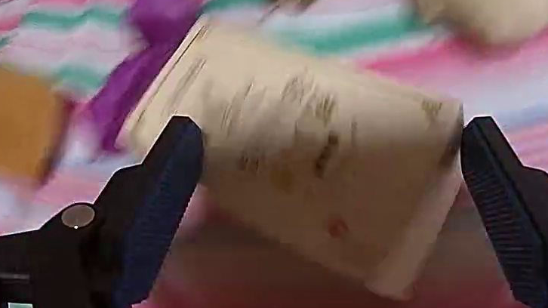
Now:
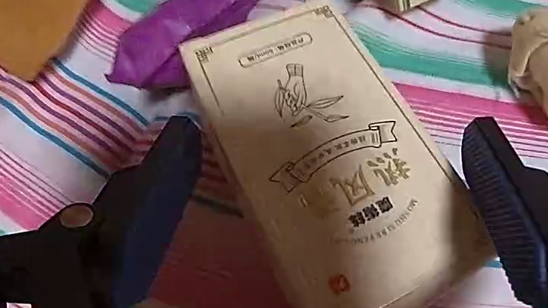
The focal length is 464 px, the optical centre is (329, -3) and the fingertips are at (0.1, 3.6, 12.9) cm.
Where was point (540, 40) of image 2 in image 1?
out of view
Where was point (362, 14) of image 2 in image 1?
[278, 14]
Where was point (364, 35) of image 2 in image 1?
[288, 31]
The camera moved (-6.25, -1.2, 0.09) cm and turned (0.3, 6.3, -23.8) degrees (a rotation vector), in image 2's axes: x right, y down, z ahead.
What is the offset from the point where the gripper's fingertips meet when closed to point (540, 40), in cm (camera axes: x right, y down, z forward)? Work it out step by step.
In image 1: out of view, so can't triangulate
Depth by eye ≈ 16.6 cm
Right of the camera ≈ 8.2 cm
Down from the camera ≈ 1.7 cm
Offset = (right, down, depth) − fingertips = (8.2, 1.7, 16.6) − (0.1, 3.6, 12.9) = (8.1, -1.9, 3.7) cm
Would closing now pinch that exact spot? no
